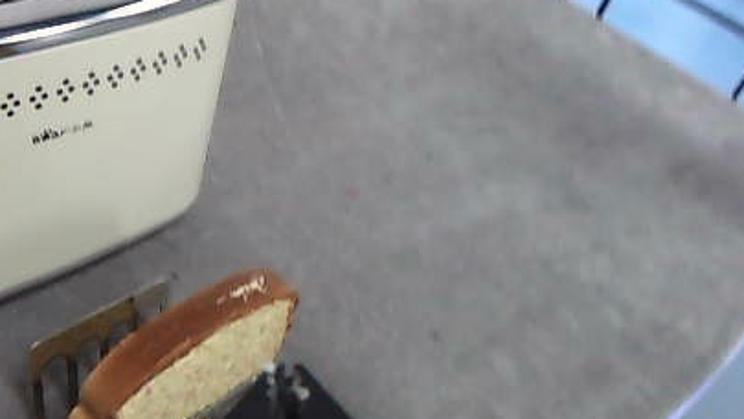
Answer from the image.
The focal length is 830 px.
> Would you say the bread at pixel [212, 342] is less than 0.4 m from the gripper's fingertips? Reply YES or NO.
YES.
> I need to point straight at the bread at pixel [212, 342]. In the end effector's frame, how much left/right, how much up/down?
Left 0.027 m, down 0.078 m.
